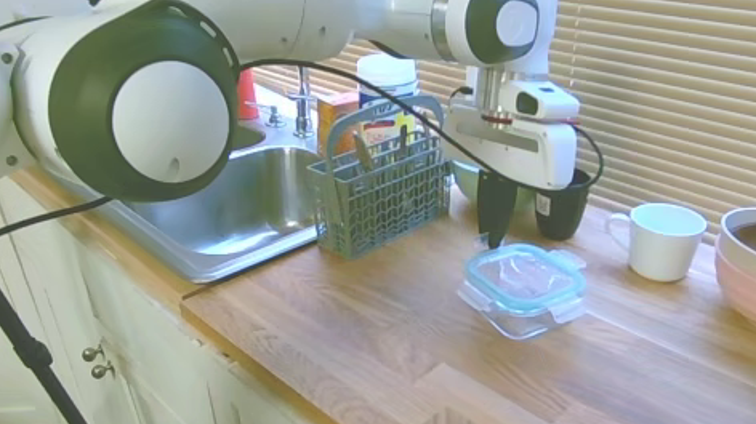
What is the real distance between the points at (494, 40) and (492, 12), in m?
0.027
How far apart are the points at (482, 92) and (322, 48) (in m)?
0.289
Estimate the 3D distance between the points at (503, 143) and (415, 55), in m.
0.147
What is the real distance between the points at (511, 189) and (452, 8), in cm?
24.0
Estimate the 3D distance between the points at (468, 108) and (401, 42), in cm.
14.0
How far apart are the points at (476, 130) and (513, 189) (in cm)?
8.9
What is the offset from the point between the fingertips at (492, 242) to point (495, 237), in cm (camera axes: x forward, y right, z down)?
-1.4, 0.3, -0.6
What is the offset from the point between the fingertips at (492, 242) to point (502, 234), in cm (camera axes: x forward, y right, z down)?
-0.9, 1.2, -1.0
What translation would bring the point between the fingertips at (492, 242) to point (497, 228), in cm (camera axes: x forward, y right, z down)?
-2.2, 0.4, -1.8
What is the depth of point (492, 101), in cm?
72.1
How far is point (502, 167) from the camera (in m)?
0.758
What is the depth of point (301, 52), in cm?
46.8
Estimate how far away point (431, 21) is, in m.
0.639
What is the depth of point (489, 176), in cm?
78.9
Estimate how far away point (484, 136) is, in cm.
77.4
